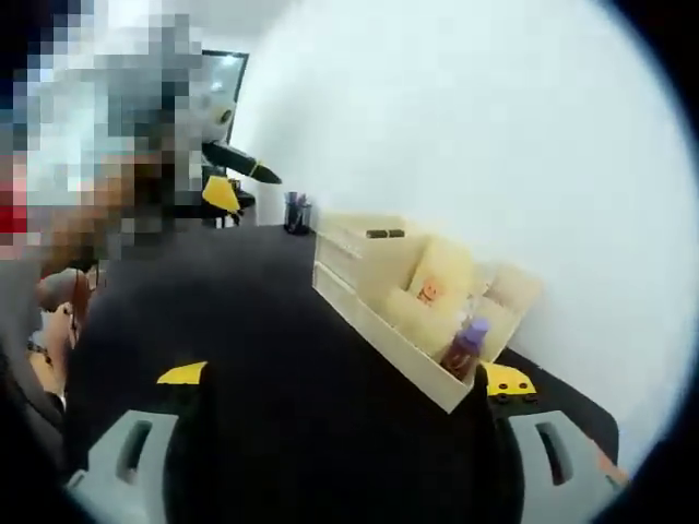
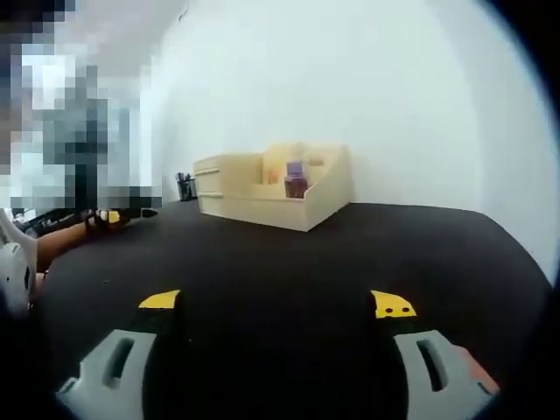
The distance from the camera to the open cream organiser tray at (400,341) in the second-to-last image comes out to 28 cm.
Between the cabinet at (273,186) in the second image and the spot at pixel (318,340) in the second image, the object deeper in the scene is the cabinet at (273,186) in the second image.
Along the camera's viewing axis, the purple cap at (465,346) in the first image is 23 cm out.
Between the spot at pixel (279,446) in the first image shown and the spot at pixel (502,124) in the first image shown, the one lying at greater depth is the spot at pixel (502,124) in the first image shown.
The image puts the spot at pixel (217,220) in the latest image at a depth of 41 cm.
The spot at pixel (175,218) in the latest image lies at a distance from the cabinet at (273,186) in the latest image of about 31 cm.
